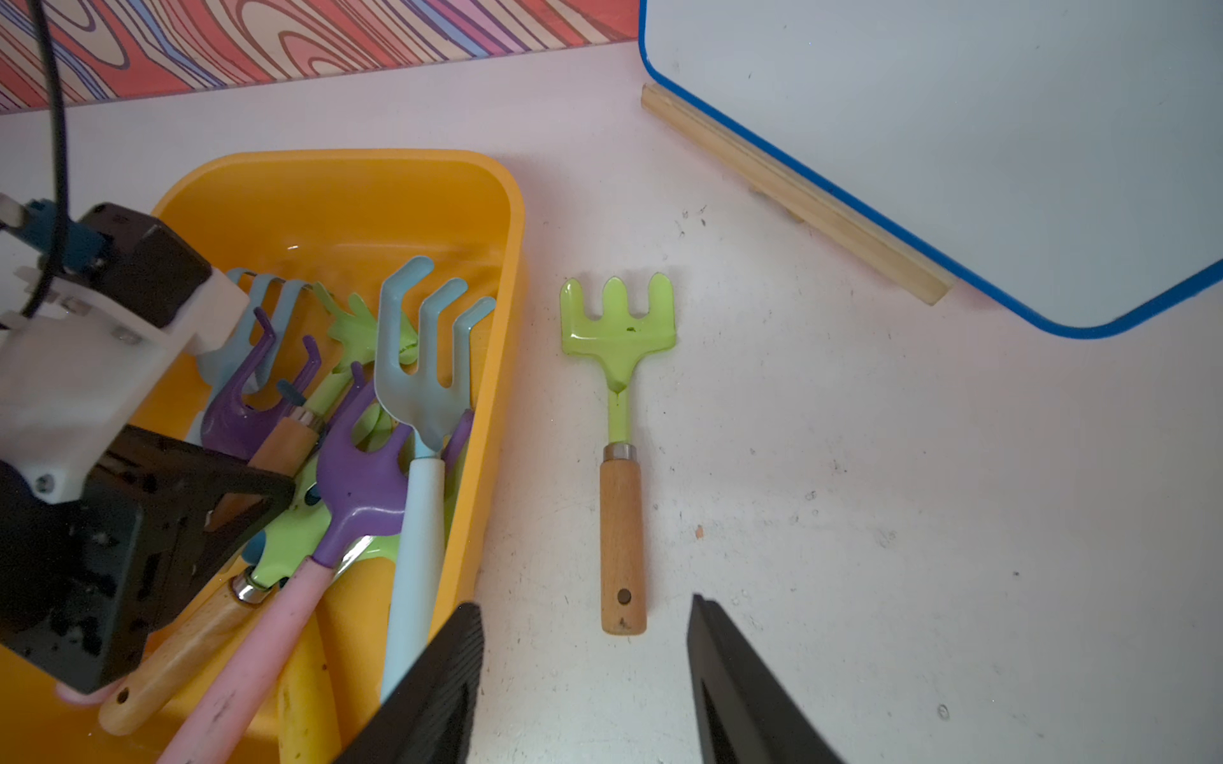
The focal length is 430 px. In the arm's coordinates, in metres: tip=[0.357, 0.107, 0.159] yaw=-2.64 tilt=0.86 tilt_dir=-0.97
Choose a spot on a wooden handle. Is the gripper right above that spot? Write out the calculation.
Wooden handle: pixel (622, 534)
Spot straight below the gripper: (622, 597)
Error right in the picture ≈ 0.000 m
Error up in the picture ≈ 0.027 m
Picture right, in the arm's axes = (cos(yaw), sin(yaw)) = (cos(-2.64), sin(-2.64)) = (-0.877, -0.481)
Picture up, in the arm's axes = (-sin(yaw), cos(yaw)) = (0.481, -0.877)
Move = error right × picture right + error up × picture up = 0.000 × (-0.877, -0.481) + 0.027 × (0.481, -0.877) = (0.013, -0.024) m
Target = tip + move = (0.357, 0.107) + (0.013, -0.024) = (0.370, 0.083) m
Distance to move = √(0.013² + (-0.024)²) = 0.027 m
Lined up (within 0.02 m)? 0.027 ≥ 0.02, so no
